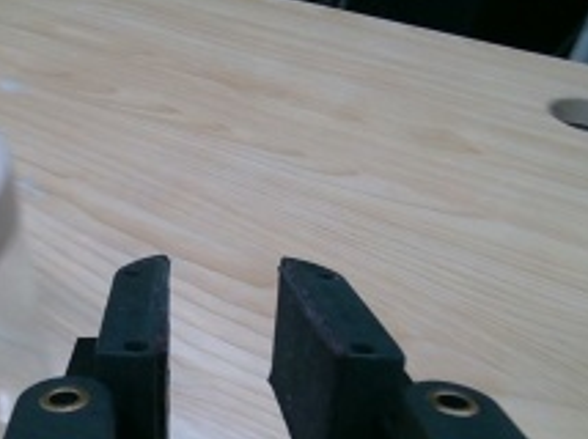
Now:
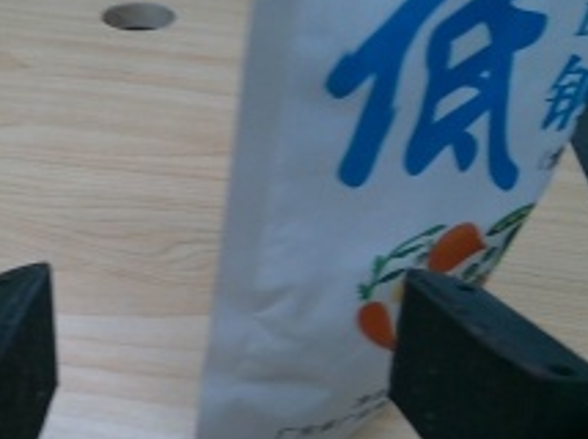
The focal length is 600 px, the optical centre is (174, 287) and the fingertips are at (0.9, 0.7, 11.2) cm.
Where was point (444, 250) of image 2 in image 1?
out of view
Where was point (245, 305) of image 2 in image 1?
out of view
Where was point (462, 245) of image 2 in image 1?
out of view
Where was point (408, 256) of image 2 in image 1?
out of view
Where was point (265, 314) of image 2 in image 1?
out of view
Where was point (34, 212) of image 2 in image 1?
[526, 327]
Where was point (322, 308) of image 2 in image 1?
out of view
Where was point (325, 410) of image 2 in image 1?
out of view
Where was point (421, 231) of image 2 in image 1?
out of view
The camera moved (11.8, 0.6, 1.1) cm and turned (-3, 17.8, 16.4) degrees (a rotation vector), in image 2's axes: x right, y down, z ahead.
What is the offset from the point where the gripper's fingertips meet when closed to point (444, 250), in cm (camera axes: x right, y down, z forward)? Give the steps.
Match in image 1: out of view, so can't triangulate
Depth by eye: about 13.0 cm
Right of the camera = (x - centre x) * depth / focal length = (444 - 174) * 13.0 / 600 = 5.8 cm
Down from the camera = (y - centre y) * depth / focal length = (250 - 287) * 13.0 / 600 = -0.8 cm
From the fingertips = (right, down, depth) - fingertips = (5.8, -0.8, 13.0) - (0.9, 0.7, 11.2) = (4.9, -1.5, 1.8) cm
Between the fingers? no
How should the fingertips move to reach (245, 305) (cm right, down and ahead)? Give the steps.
Match in image 1: out of view, so can't triangulate
Depth by eye: about 12.2 cm
Right of the camera = (x - centre x) * depth / focal length = (245 - 174) * 12.2 / 600 = 1.4 cm
Down from the camera = (y - centre y) * depth / focal length = (305 - 287) * 12.2 / 600 = 0.4 cm
From the fingertips = (right, down, depth) - fingertips = (1.4, 0.4, 12.2) - (0.9, 0.7, 11.2) = (0.5, -0.3, 1.0) cm
Between the fingers? maybe
